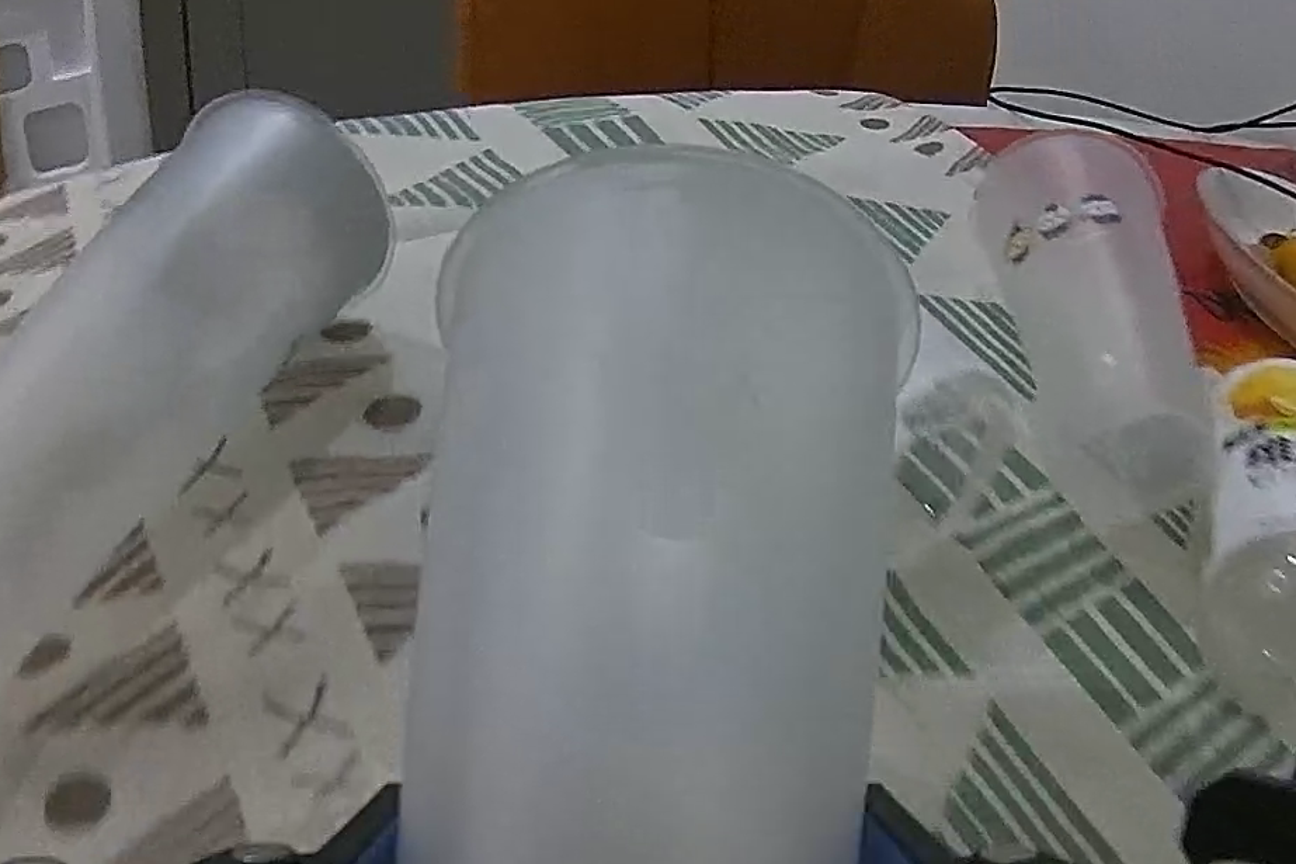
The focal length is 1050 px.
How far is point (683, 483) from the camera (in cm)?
12.4
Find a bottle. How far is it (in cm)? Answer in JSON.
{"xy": [1293, 625], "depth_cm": 26.3}
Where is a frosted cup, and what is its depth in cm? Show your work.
Location: (677, 333)
Opposite edges: (420, 614), (876, 653)
Size in the image = sqrt((876 - 420)^2 + (653 - 614)^2) = 458 px
Real size ≈ 5.8 cm
Distance from the camera = focal length * real size / size in the image = 1050 * 5.8 / 458 = 13.3 cm
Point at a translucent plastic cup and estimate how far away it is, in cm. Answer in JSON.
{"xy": [1067, 207], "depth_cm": 35.5}
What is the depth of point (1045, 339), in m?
0.346
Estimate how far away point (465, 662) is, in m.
0.125
